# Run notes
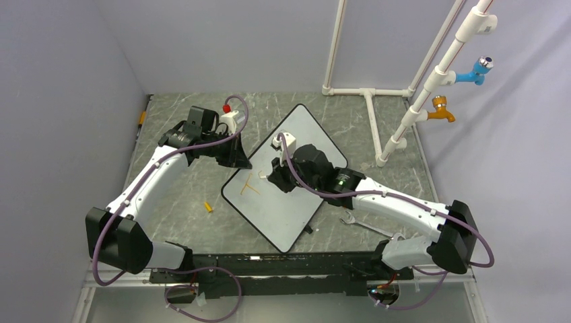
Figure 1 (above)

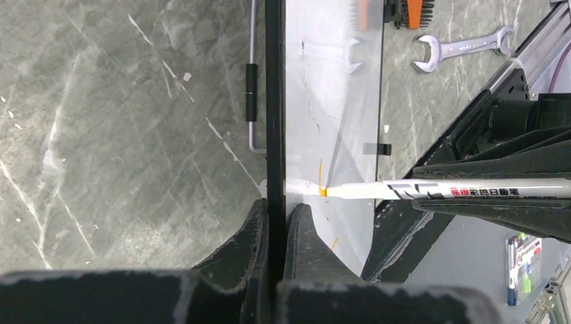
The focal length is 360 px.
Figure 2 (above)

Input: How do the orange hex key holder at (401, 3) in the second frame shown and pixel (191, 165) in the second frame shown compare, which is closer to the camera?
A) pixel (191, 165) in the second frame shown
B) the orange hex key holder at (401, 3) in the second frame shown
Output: A)
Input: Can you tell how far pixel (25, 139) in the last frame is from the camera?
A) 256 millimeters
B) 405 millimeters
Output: A)
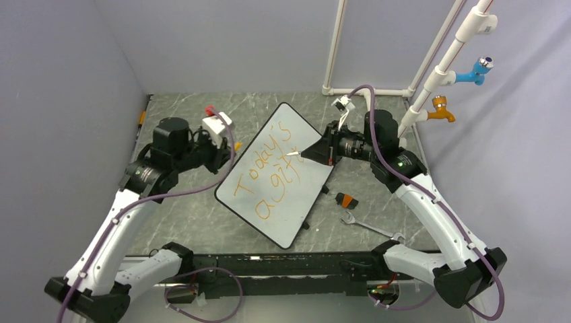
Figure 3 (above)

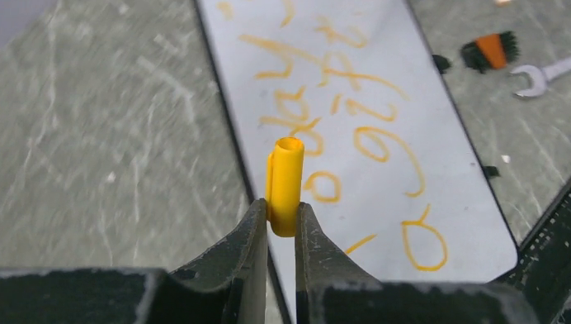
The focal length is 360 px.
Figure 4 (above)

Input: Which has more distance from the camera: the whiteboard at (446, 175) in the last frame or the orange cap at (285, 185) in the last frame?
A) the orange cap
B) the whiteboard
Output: B)
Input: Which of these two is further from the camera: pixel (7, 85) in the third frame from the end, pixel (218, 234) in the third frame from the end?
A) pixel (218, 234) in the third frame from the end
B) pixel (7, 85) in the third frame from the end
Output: A)
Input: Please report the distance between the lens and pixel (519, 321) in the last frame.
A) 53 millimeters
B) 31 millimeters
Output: B)
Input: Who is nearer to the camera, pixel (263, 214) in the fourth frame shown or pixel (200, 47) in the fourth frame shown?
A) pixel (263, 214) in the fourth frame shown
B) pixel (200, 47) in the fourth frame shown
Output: A)
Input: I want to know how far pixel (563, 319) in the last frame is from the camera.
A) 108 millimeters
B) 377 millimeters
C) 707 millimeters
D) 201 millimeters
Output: B)
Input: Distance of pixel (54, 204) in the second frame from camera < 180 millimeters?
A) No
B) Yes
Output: A)
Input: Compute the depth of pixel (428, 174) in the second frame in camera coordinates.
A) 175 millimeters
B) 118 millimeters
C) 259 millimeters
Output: A)
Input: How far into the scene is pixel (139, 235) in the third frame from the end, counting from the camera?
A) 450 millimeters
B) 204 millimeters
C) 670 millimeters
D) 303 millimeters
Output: D)
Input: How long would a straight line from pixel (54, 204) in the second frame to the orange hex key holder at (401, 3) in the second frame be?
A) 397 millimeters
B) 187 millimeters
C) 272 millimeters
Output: A)
